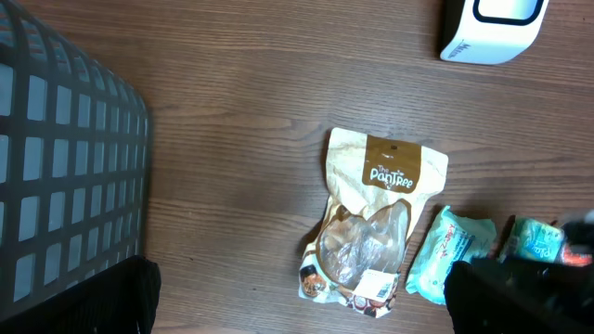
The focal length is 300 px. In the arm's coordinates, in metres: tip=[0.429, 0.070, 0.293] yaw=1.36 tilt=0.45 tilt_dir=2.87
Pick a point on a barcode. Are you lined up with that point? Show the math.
Barcode: pixel (382, 295)
Where the gripper would land: (290, 192)
Error right in the picture ≈ 0.116 m
Error up in the picture ≈ -0.126 m
Picture right, in the arm's axes = (cos(yaw), sin(yaw)) = (cos(1.36), sin(1.36)) = (0.209, 0.978)
Picture up, in the arm's axes = (-sin(yaw), cos(yaw)) = (-0.978, 0.209)
Move = error right × picture right + error up × picture up = 0.116 × (0.209, 0.978) + (-0.126) × (-0.978, 0.209) = (0.147, 0.087) m
Goal = tip + move = (0.429, 0.070) + (0.147, 0.087) = (0.576, 0.157) m
Distance to move = √(0.147² + 0.087²) = 0.171 m
Lined up (within 0.02 m)? 0.171 ≥ 0.02, so no
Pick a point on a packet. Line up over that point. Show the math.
Packet: pixel (384, 172)
Where the gripper would land: (290, 192)
Error right in the picture ≈ 0.108 m
Error up in the picture ≈ 0.028 m
Picture right, in the arm's axes = (cos(yaw), sin(yaw)) = (cos(1.36), sin(1.36)) = (0.209, 0.978)
Picture up, in the arm's axes = (-sin(yaw), cos(yaw)) = (-0.978, 0.209)
Move = error right × picture right + error up × picture up = 0.108 × (0.209, 0.978) + 0.028 × (-0.978, 0.209) = (-0.005, 0.111) m
Goal = tip + move = (0.429, 0.070) + (-0.005, 0.111) = (0.424, 0.181) m
Distance to move = √((-0.005)² + 0.111²) = 0.111 m
Already lined up (within 0.02 m)? 0.111 ≥ 0.02, so no
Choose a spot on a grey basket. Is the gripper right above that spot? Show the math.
Grey basket: pixel (75, 149)
Where the gripper would land: (290, 192)
Error right in the picture ≈ -0.158 m
Error up in the picture ≈ 0.045 m
Picture right, in the arm's axes = (cos(yaw), sin(yaw)) = (cos(1.36), sin(1.36)) = (0.209, 0.978)
Picture up, in the arm's axes = (-sin(yaw), cos(yaw)) = (-0.978, 0.209)
Move = error right × picture right + error up × picture up = -0.158 × (0.209, 0.978) + 0.045 × (-0.978, 0.209) = (-0.077, -0.145) m
Goal = tip + move = (0.429, 0.070) + (-0.077, -0.145) = (0.352, -0.075) m
Distance to move = √((-0.077)² + (-0.145)²) = 0.164 m
Lined up (within 0.02 m)? 0.164 ≥ 0.02, so no
